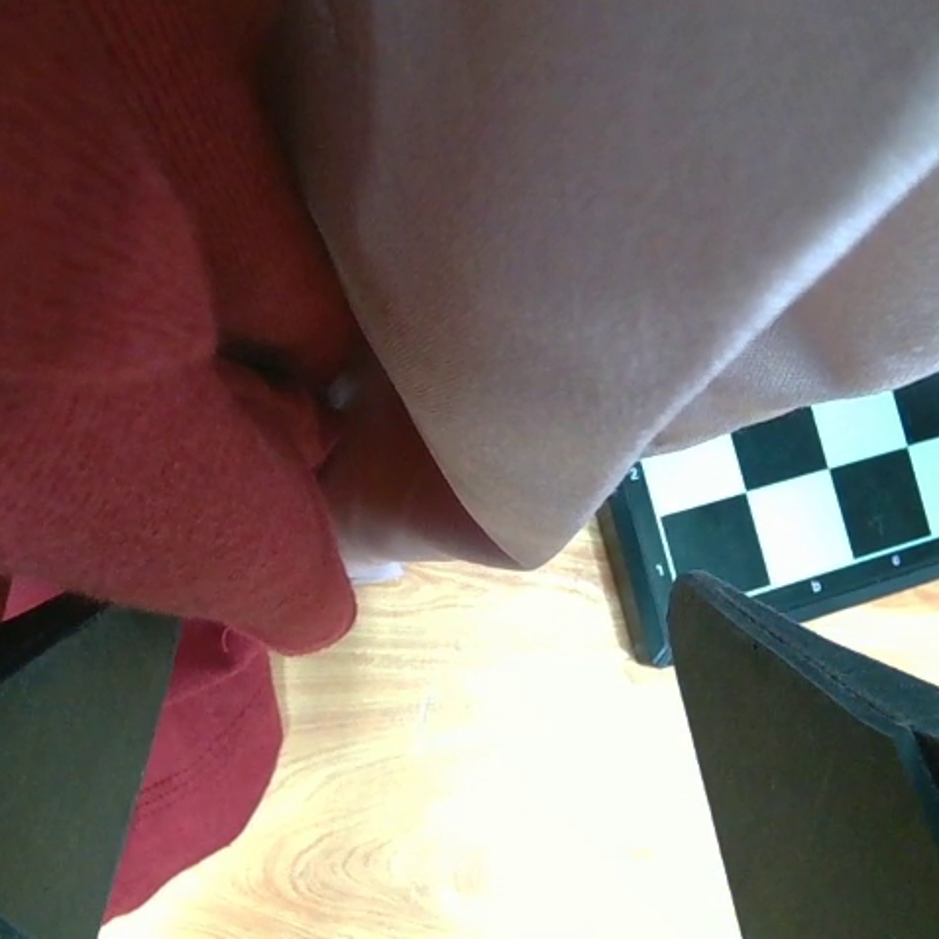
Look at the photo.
(1) Going 200 mm along the direction the fingers point: short of the board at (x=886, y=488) still? Format: JSON
Solution: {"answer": false}
(2) Left or right of the claw is the board? Format: JSON
Solution: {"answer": "right"}
